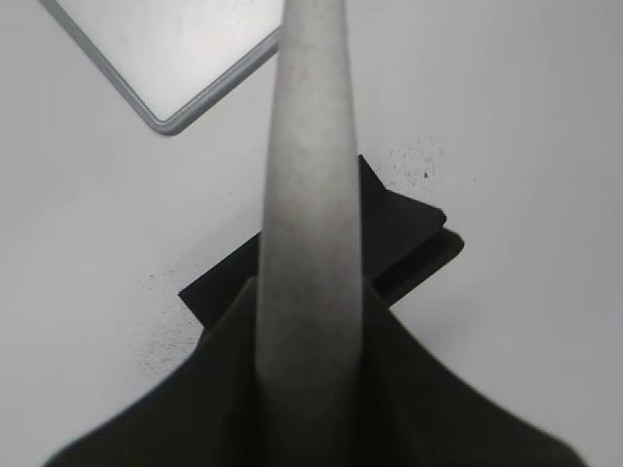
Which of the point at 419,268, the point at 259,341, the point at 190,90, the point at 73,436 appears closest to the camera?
the point at 259,341

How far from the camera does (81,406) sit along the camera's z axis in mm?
340

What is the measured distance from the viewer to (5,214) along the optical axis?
0.319m

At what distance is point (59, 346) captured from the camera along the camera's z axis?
0.333 m

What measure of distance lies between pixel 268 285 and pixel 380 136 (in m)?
0.249

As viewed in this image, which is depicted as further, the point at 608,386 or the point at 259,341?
the point at 608,386

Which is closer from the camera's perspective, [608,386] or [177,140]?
[177,140]

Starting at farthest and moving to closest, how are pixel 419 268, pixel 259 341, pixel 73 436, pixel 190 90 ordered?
pixel 73 436, pixel 190 90, pixel 419 268, pixel 259 341

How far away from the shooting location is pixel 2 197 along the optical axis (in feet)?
1.041

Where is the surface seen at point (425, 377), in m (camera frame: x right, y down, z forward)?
(0.018, 0.026, 0.076)

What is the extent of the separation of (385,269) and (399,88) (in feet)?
0.514

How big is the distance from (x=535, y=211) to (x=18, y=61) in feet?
1.177

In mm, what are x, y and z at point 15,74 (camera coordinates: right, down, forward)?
(-190, -90, 307)

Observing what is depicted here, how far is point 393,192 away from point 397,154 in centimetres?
2.6

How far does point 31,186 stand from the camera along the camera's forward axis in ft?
1.041

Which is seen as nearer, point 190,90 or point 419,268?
point 419,268

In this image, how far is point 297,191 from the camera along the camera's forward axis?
93 mm

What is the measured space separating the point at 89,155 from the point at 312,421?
0.935 ft

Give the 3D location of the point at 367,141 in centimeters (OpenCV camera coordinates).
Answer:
(3.7, -5.1, 32.6)

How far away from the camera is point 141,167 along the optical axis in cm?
32.0

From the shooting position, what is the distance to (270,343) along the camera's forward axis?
0.089 metres

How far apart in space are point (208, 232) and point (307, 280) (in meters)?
0.250

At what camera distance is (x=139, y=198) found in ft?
1.059
